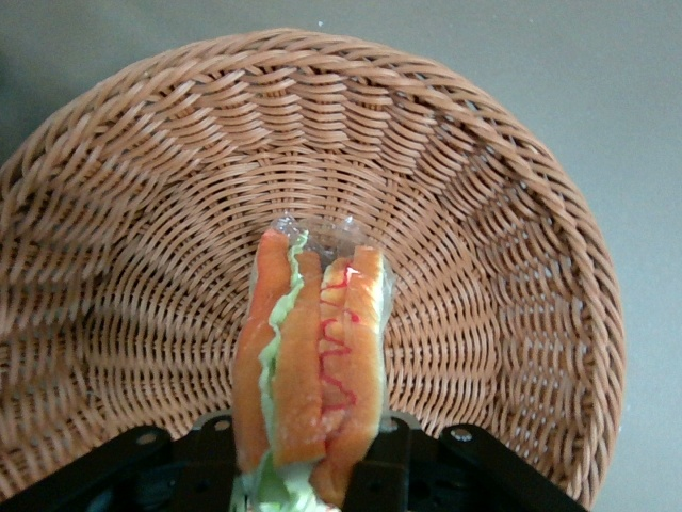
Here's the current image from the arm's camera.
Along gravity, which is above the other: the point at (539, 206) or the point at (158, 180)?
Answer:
point at (539, 206)
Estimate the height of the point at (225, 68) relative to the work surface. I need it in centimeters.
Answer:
5.4
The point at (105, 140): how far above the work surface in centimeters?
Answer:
4.7
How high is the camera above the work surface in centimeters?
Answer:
22.5
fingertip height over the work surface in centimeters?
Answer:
6.7
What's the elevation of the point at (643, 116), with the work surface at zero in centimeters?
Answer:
0.0
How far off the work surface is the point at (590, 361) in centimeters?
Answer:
5.5
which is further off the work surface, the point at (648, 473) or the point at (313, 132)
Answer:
point at (313, 132)
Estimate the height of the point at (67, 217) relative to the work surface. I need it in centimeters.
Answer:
3.5
